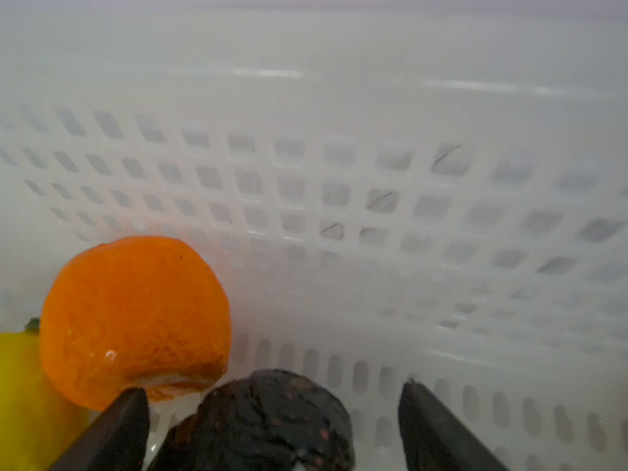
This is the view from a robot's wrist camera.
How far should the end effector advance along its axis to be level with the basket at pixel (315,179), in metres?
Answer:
0.008 m
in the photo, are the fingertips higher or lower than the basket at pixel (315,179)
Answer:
Lower
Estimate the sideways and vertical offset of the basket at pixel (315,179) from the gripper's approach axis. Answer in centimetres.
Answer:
Right 1.1 cm and up 5.9 cm
